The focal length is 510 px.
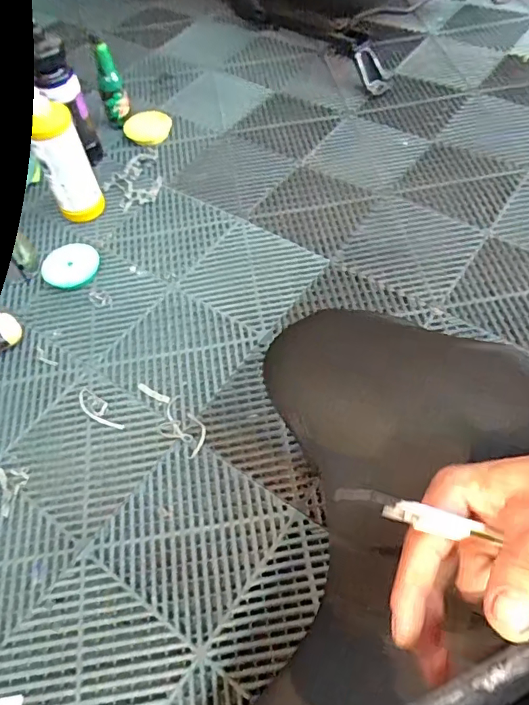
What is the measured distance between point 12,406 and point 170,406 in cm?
24.3

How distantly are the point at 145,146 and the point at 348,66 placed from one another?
18.86 inches

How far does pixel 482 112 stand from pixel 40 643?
46.66 inches

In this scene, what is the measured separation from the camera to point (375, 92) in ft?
3.666

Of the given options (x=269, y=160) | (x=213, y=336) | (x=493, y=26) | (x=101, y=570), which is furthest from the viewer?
(x=493, y=26)

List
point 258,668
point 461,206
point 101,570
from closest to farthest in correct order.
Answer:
point 258,668, point 101,570, point 461,206

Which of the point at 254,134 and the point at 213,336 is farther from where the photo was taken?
the point at 254,134

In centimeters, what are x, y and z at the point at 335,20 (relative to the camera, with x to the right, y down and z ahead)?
(15.5, -71.9, 111.3)

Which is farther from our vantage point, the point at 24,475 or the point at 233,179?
the point at 233,179

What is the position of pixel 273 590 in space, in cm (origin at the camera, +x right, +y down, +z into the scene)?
(1.1, 28.8, 62.1)

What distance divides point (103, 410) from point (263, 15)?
1.100 meters

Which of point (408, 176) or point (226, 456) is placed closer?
point (226, 456)

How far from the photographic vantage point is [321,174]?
39.70 inches

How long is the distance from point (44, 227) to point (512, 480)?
963 mm

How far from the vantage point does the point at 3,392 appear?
796mm

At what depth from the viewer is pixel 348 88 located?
3.749 feet

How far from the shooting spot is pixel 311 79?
1.200 metres

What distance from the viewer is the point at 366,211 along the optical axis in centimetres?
94.7

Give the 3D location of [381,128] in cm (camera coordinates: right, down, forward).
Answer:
(24.5, -47.2, 108.1)

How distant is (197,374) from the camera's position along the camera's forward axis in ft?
2.604

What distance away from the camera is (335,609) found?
1.316 feet

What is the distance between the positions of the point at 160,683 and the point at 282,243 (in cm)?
68.4

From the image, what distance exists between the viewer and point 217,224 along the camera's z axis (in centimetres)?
96.2
